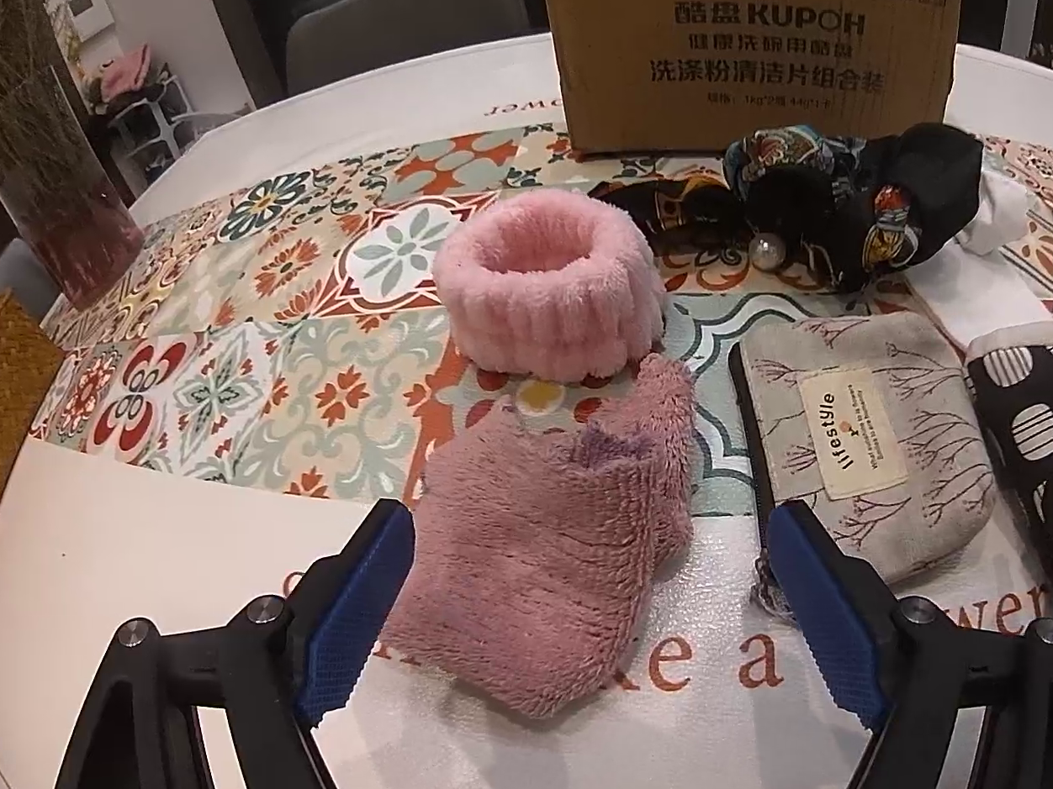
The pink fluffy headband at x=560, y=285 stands 51 mm high.
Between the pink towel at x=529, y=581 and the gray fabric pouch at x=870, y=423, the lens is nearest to the pink towel.
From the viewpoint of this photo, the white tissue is 182 mm away.
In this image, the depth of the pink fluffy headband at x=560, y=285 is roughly 159 mm.
